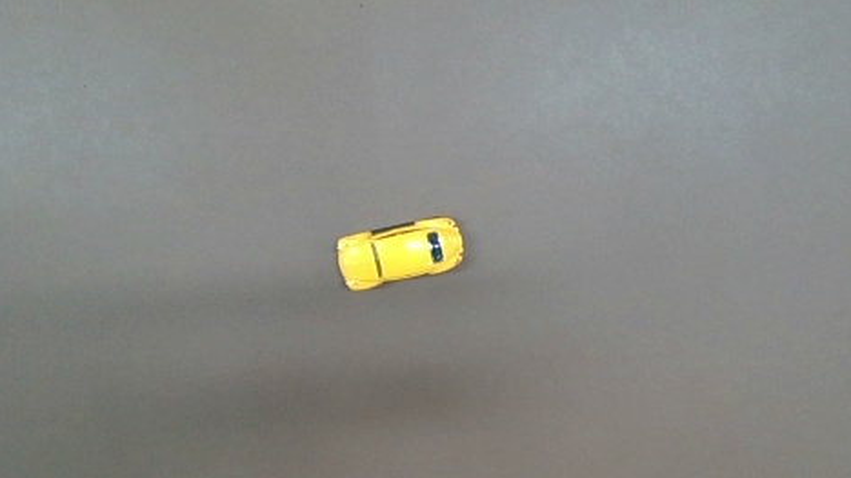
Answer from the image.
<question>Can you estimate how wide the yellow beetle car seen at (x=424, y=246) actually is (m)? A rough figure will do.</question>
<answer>0.05</answer>
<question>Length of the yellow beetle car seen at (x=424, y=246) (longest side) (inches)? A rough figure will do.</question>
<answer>4</answer>
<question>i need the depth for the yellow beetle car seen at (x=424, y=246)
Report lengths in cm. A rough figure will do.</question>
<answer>58</answer>
